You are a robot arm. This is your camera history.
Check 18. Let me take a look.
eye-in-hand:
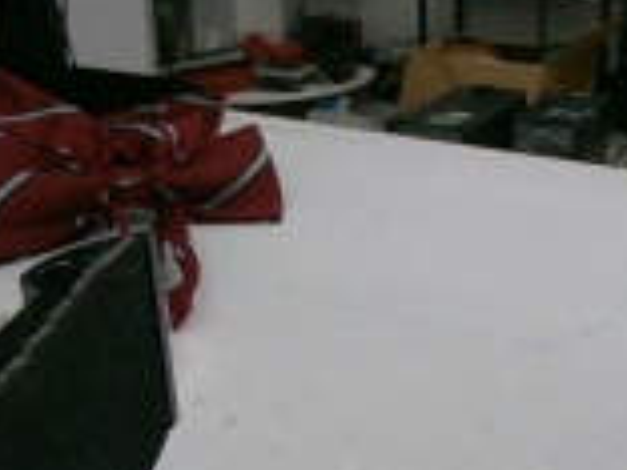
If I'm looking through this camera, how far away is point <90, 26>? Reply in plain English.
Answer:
Its depth is about 8.3 ft.
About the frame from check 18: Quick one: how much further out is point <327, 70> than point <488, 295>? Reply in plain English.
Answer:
10.0 ft behind.
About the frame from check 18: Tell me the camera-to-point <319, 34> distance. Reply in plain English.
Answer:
11.5 ft from the camera.
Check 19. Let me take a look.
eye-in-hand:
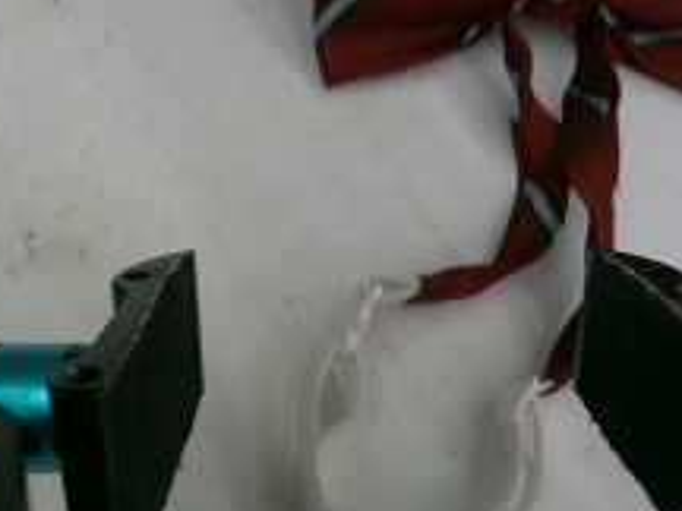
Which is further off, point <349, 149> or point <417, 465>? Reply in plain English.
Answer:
It's point <349, 149>.
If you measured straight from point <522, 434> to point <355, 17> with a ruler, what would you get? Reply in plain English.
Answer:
0.4 ft or so.
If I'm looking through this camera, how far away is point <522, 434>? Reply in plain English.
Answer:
It's 0.5 ft away.
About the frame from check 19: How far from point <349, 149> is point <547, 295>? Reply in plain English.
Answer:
Approximately 0.2 ft.
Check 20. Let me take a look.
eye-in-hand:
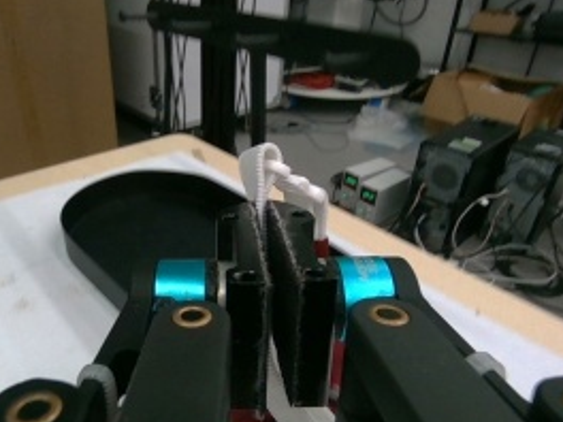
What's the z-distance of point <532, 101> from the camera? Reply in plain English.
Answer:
Somewhere near 7.5 ft.
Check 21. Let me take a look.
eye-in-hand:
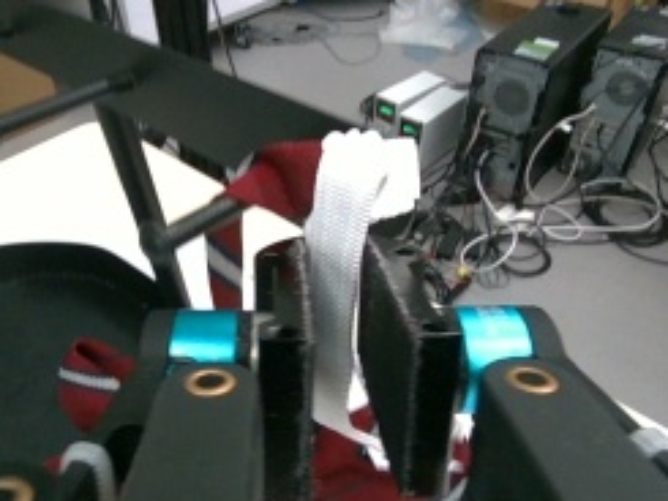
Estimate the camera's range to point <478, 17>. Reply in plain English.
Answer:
Depth: 8.2 ft.
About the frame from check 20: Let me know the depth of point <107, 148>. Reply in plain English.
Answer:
I'd say 6.5 ft.
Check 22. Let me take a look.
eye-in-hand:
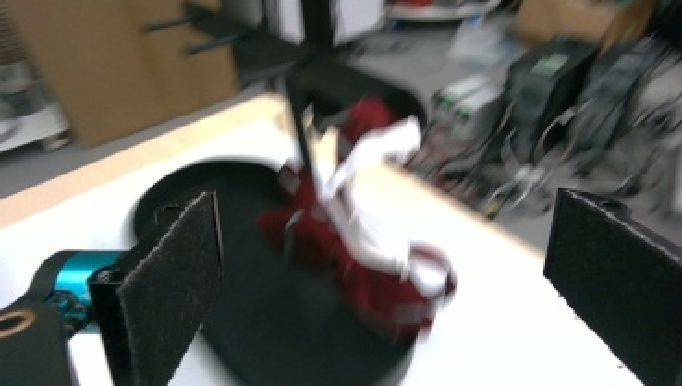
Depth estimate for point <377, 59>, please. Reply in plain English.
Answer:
Looks like 7.7 ft.
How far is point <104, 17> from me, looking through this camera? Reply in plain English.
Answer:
5.0 ft, roughly.
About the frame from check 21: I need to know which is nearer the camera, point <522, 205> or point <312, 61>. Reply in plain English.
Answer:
Pretty sure it's point <522, 205>.
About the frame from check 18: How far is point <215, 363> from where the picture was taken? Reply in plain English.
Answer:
Approximately 0.9 ft.
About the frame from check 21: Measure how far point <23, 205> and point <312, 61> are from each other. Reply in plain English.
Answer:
It comes to 6.2 ft.
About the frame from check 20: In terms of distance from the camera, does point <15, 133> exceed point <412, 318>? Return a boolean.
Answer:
True
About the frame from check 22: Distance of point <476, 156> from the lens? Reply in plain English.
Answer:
5.2 ft from the camera.
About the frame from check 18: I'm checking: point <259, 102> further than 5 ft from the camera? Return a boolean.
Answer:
True
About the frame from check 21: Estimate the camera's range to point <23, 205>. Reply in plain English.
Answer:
Maybe 1.4 ft.
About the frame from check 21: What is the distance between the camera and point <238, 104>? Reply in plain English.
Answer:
It's roughly 0.4 ft from the lens.
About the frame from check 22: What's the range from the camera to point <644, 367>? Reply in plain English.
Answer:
I'd estimate 0.2 ft.
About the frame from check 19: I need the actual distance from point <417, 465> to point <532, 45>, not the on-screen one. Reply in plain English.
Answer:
About 0.4 ft apart.
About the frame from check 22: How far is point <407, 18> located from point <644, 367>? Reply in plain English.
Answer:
roughly 10.0 ft
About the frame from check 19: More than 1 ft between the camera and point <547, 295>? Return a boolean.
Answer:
False
